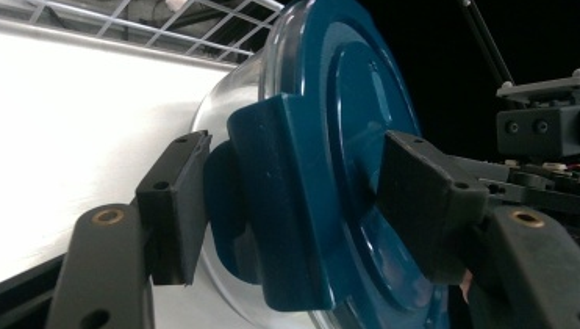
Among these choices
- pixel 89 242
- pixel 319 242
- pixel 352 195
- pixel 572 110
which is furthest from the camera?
pixel 572 110

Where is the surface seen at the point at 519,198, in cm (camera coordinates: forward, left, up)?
(19.2, -12.6, -1.9)

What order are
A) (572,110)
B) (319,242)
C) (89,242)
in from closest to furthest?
(89,242), (319,242), (572,110)

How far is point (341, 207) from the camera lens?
10.4 centimetres

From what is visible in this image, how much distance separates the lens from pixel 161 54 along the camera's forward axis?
0.585 ft

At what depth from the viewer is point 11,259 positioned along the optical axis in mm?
99

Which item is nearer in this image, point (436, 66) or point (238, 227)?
point (238, 227)

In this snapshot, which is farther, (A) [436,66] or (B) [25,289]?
(A) [436,66]

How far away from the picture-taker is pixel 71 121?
0.127 m

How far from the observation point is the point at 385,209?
0.111m

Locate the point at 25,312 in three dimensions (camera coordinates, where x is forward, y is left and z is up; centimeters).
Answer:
(6.0, 4.9, -2.7)

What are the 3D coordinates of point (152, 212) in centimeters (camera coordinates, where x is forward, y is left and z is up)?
(7.4, 3.1, -1.1)

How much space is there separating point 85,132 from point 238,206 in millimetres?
78

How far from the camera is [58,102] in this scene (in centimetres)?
12.6

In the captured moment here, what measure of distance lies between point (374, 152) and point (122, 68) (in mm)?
120

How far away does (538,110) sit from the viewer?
22.0 centimetres

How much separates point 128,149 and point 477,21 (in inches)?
47.58

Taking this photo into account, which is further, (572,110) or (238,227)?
(572,110)

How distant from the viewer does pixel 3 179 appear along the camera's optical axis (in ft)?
0.341

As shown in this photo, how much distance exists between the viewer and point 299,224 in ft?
0.284

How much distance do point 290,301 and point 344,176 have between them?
0.041 metres

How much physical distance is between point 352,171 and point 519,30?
3.961 ft
